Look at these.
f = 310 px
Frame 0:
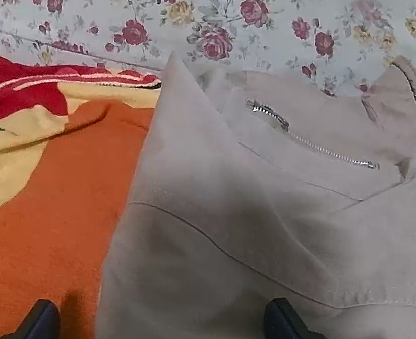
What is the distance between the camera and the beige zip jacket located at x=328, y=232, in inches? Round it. 6
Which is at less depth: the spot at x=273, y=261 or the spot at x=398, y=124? spot at x=273, y=261
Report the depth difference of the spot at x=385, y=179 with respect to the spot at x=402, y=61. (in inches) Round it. -2
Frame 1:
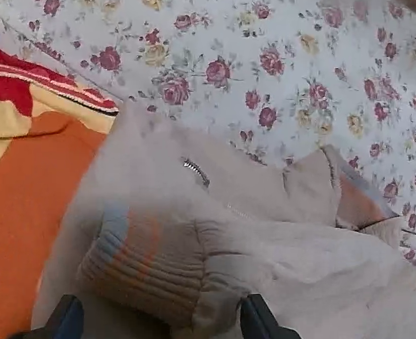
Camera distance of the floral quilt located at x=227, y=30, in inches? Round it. 12
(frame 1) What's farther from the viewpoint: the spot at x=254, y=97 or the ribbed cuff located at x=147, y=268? spot at x=254, y=97
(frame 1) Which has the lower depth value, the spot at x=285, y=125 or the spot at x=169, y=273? spot at x=169, y=273
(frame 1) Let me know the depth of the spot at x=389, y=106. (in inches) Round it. 14
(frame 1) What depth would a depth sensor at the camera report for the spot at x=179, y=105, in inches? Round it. 12
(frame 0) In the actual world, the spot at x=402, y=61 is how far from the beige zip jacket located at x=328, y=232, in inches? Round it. 8
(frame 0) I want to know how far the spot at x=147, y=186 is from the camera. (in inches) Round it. 5
